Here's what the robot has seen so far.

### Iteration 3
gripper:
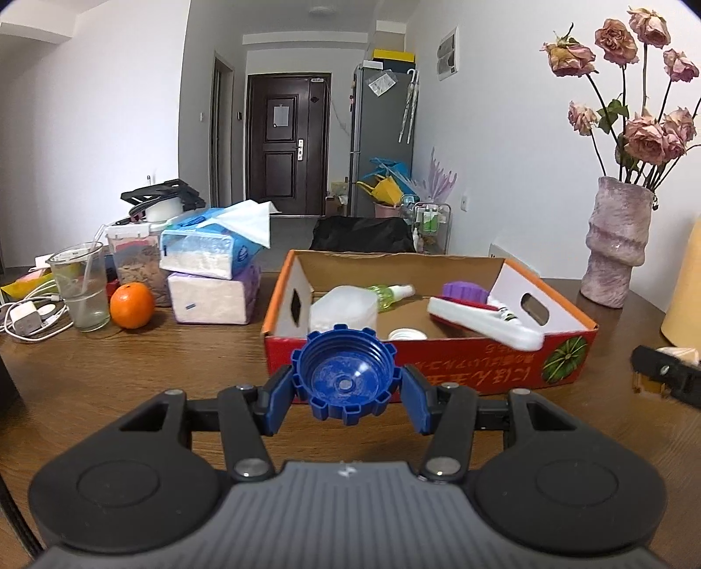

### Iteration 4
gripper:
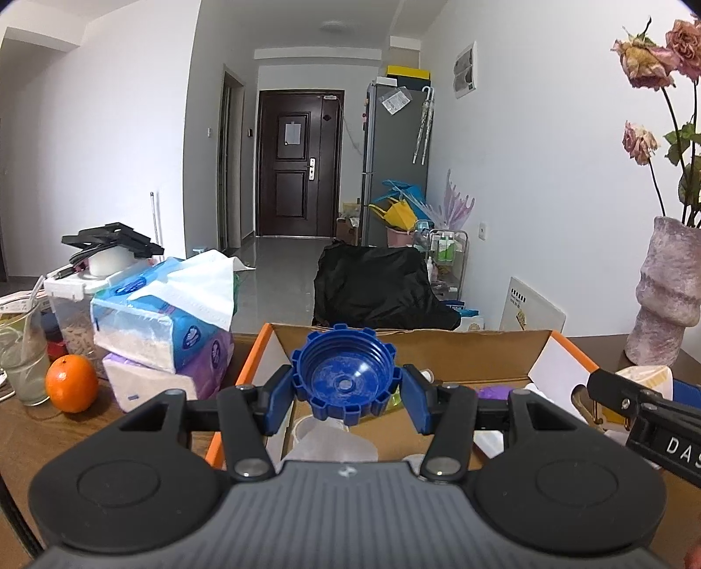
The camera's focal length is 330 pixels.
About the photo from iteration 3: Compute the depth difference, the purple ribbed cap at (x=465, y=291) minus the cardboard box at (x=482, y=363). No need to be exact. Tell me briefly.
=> by 8cm

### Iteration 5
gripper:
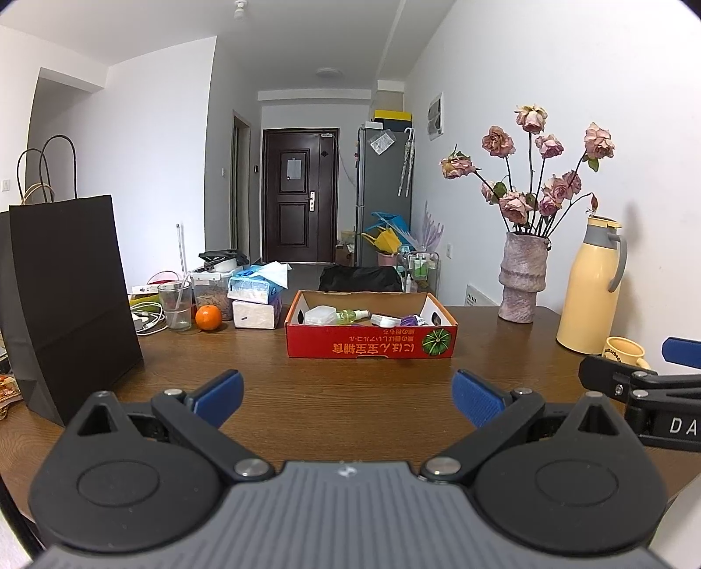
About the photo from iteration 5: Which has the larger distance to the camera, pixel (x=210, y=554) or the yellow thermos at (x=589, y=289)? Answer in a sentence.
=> The yellow thermos at (x=589, y=289) is further.
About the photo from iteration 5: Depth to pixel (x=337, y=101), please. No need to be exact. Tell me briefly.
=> Somewhere near 436cm.
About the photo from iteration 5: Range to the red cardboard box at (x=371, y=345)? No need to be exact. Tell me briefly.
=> 61cm from the camera.
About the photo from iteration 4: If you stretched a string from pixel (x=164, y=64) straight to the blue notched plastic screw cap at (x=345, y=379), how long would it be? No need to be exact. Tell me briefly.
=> Approximately 288cm.
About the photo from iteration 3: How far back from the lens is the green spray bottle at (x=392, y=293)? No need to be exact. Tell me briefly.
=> 44cm.
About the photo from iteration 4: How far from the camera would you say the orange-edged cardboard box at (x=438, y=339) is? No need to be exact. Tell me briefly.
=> Roughly 33cm.
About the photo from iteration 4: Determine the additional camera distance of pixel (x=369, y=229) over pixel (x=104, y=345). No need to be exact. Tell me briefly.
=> About 264cm further away.
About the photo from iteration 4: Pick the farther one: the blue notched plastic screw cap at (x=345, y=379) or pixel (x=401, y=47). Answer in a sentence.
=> It would be pixel (x=401, y=47).
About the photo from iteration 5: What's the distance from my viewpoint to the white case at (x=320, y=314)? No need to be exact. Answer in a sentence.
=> The camera is 62cm from the white case at (x=320, y=314).
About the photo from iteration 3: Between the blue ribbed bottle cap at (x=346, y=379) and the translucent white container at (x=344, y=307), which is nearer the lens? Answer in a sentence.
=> It's the blue ribbed bottle cap.
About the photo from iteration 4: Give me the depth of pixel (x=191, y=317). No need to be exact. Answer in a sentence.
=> I'd say 25cm.
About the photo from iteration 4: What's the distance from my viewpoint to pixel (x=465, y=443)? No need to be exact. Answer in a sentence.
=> The camera is 7cm from pixel (x=465, y=443).
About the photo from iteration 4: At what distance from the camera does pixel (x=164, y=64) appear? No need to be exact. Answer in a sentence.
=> Pixel (x=164, y=64) sits about 182cm away.
